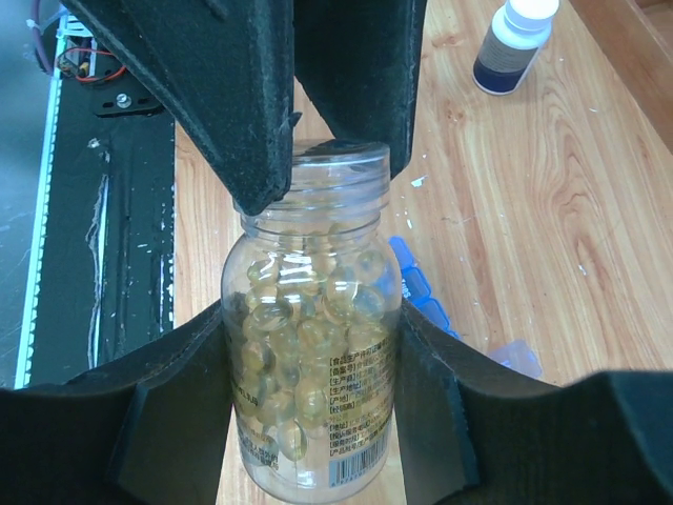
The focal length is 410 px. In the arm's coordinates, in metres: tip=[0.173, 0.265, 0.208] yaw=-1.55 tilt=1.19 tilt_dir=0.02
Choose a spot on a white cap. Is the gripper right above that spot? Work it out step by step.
White cap: pixel (519, 16)
Where the gripper would land: (315, 303)
Gap right in the picture ≈ 0.156 m
Gap up in the picture ≈ 0.255 m
Picture right, in the arm's axes = (cos(yaw), sin(yaw)) = (cos(-1.55), sin(-1.55)) = (0.021, -1.000)
Picture up, in the arm's axes = (-sin(yaw), cos(yaw)) = (1.000, 0.021)
Move = gap right × picture right + gap up × picture up = 0.156 × (0.021, -1.000) + 0.255 × (1.000, 0.021) = (0.258, -0.151) m
Target = tip + move = (0.173, 0.265) + (0.258, -0.151) = (0.431, 0.114) m
Distance to move = √(0.258² + (-0.151)²) = 0.299 m
Lined up (within 0.02 m)? 0.299 ≥ 0.02, so no
